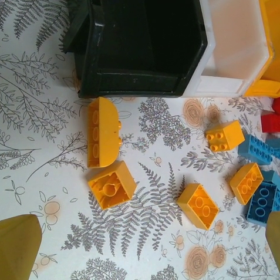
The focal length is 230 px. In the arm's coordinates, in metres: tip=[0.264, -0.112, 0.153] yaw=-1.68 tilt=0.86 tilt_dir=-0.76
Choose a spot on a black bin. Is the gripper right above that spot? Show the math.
Black bin: pixel (135, 45)
Going straight down, the gripper lands at: (64, 203)
Error right in the image ≈ 0.069 m
Error up in the image ≈ 0.179 m
Image right, in the arm's axes = (cos(yaw), sin(yaw)) = (cos(-1.68), sin(-1.68)) = (-0.109, -0.994)
Image up, in the arm's axes = (-sin(yaw), cos(yaw)) = (0.994, -0.109)
Move = error right * image right + error up * image up = 0.069 * (-0.109, -0.994) + 0.179 * (0.994, -0.109) = (0.170, -0.088) m
Target = tip + move = (0.264, -0.112) + (0.170, -0.088) = (0.434, -0.200) m
Distance to move = sqrt(0.170^2 + (-0.088)^2) = 0.191 m
Lined up (within 0.02 m)? 0.191 >= 0.02, so no
